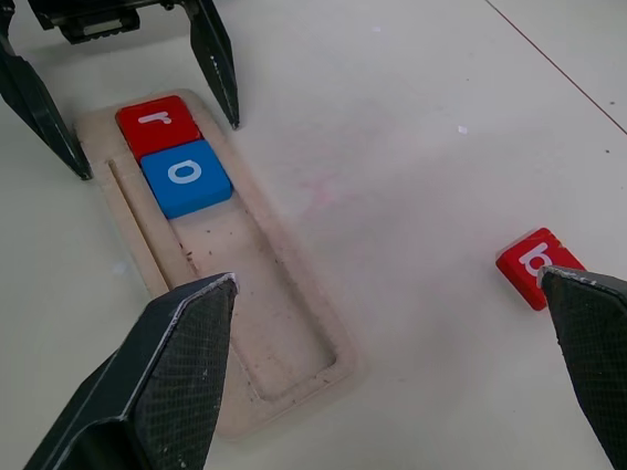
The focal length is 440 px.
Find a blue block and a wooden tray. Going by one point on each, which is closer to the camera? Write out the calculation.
Blue block: pixel (188, 179), depth ~ 19.4 cm
Wooden tray: pixel (291, 343), depth ~ 16.8 cm
Depths: 16.8 < 19.4
Closer: wooden tray
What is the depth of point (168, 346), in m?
0.066
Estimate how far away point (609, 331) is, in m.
0.075
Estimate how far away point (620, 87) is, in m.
0.267
